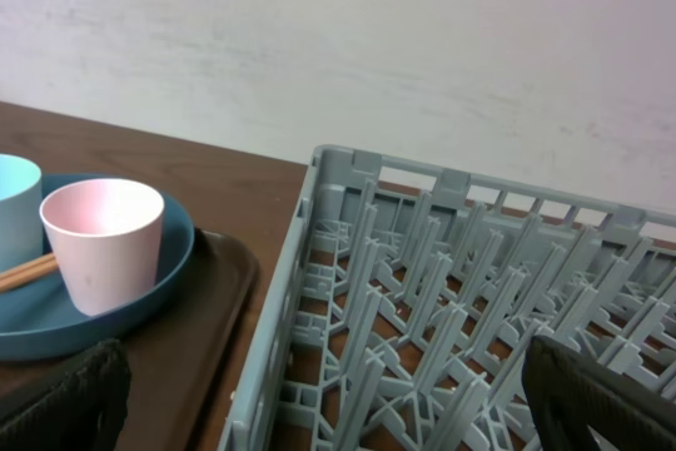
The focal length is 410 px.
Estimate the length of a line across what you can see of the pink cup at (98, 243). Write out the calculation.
Actual span ~ 6.8 cm
Opposite edges: (57, 259), (162, 220)
Span in pixels = sqrt((162 - 57)**2 + (259 - 220)**2) = 112 px
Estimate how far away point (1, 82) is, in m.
0.597
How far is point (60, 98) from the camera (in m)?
0.599
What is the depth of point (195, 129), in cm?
60.3
